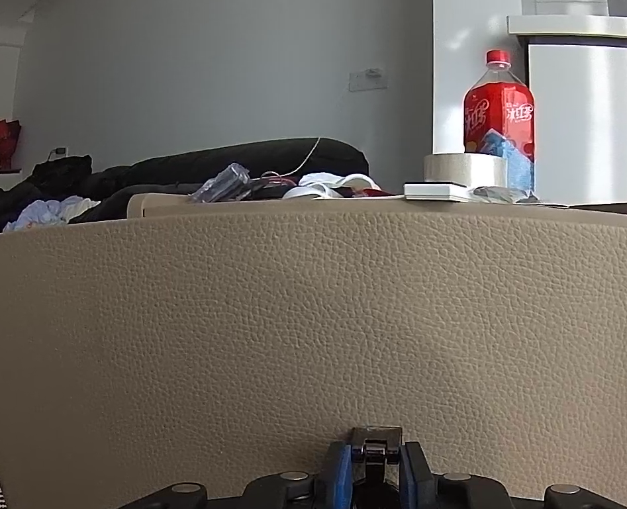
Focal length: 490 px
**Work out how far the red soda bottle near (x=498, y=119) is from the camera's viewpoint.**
around 53.8 cm

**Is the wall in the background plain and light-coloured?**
Yes, the wall is a plain, light grey colour.

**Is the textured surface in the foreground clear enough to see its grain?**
Yes, the grain on the tan surface is clearly visible.

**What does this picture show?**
A black gripper faces a tan, leather-textured surface, with a red drink bottle, a roll of tape and other clutter behind its top edge in a room with pale walls.

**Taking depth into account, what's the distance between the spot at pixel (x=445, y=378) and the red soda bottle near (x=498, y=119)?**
around 47.0 cm

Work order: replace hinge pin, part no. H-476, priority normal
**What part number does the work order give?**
H-476

